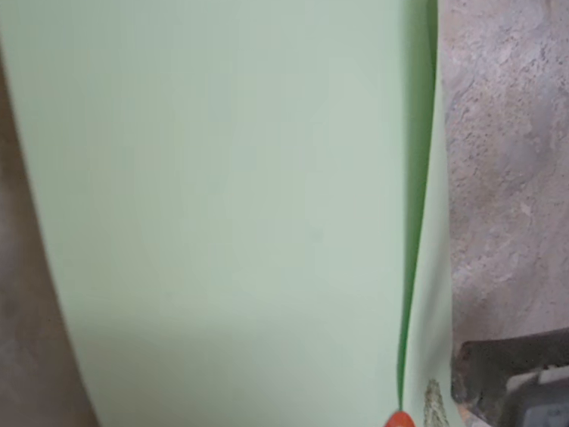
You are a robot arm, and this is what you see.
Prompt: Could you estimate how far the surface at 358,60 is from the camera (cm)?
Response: 11.8 cm

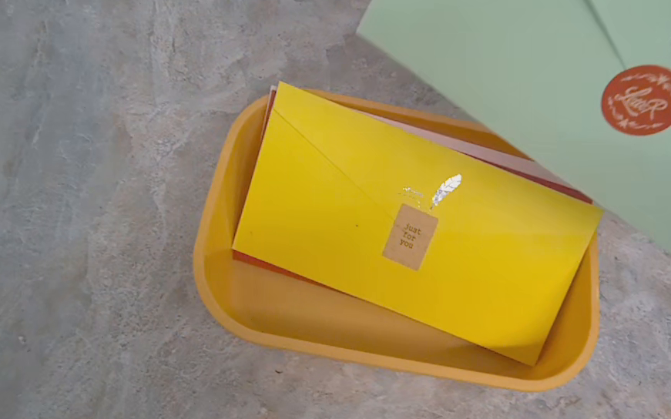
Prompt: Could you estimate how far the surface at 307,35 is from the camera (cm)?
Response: 43.8 cm

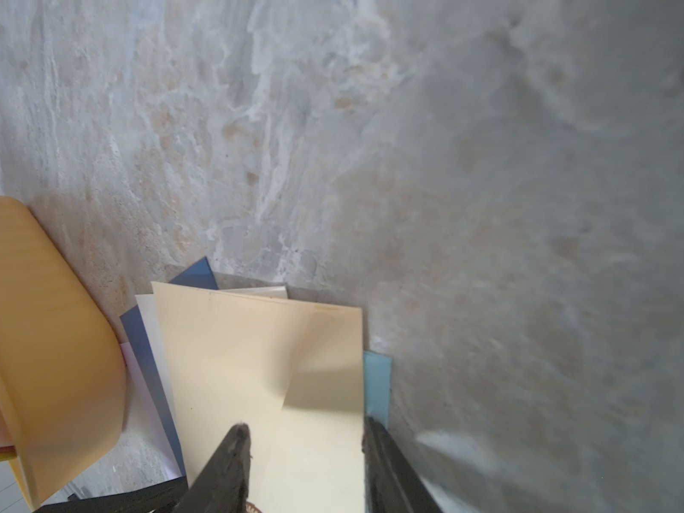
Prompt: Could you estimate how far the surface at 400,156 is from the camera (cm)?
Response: 7.7 cm

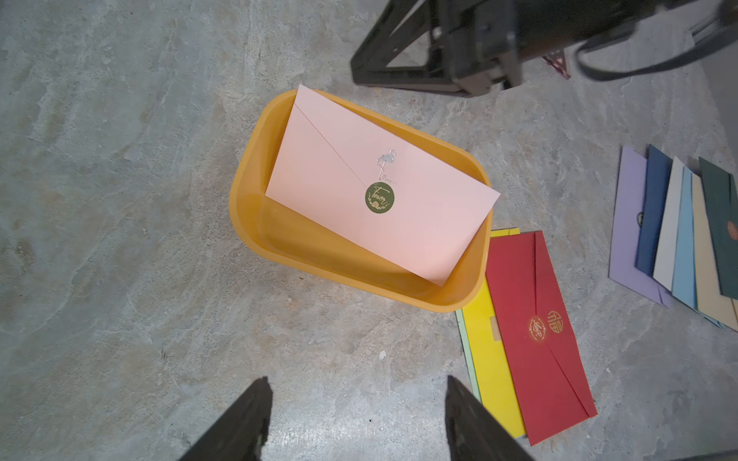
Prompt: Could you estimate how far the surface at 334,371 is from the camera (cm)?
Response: 26.1 cm

